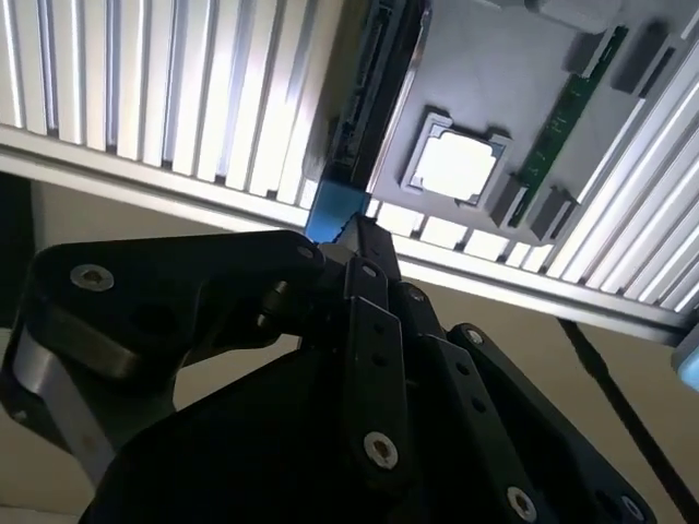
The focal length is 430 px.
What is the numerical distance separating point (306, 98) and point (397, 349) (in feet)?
0.81

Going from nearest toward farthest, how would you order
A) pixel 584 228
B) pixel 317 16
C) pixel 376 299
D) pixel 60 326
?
pixel 60 326, pixel 376 299, pixel 317 16, pixel 584 228

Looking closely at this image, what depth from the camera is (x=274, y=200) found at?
0.34 m

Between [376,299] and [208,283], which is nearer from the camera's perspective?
[208,283]

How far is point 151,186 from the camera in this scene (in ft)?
1.11

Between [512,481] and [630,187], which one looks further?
[630,187]

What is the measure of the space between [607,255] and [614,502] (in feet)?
1.08

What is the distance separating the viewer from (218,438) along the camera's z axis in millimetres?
64

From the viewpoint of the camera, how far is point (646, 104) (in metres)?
0.29

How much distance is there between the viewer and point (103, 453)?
0.06 m

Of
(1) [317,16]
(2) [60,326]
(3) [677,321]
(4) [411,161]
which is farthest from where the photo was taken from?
(3) [677,321]

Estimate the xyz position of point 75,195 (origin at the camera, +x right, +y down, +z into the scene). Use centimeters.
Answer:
(-21.7, -5.1, 34.2)

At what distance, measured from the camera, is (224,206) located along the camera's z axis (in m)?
0.35

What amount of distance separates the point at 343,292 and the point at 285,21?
22.9cm

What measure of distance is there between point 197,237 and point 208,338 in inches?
0.89

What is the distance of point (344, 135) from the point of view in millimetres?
155

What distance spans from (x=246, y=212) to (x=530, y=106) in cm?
22.3

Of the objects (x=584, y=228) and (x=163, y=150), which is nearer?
(x=163, y=150)

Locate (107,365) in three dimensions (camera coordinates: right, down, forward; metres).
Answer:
(-0.037, 0.016, 0.066)

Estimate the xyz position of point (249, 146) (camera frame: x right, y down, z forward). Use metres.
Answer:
(-0.072, -0.082, 0.315)

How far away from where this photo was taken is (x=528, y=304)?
386mm

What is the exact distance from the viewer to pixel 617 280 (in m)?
0.37

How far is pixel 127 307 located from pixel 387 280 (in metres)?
0.07
